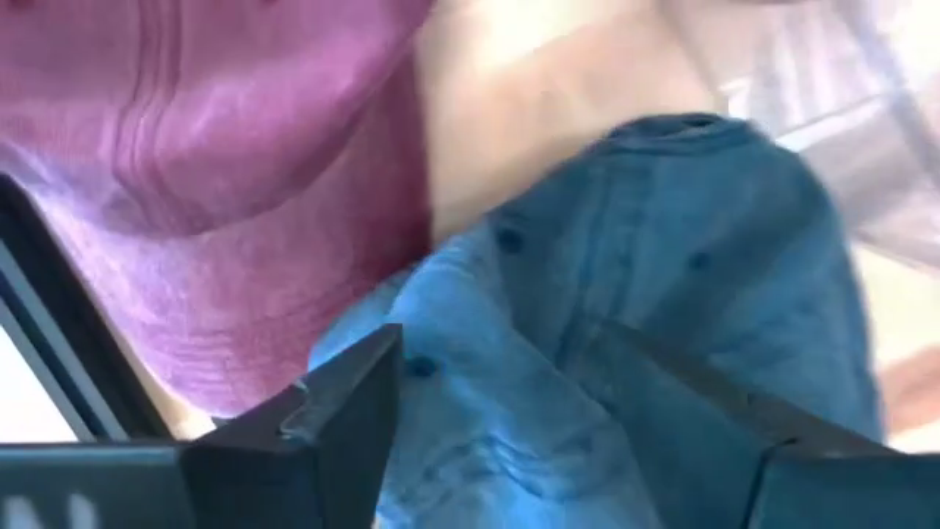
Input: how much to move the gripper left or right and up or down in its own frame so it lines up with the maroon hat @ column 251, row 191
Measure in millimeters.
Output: left 73 millimeters, up 30 millimeters
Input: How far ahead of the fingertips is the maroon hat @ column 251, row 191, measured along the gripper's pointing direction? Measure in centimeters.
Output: 3.7 centimeters
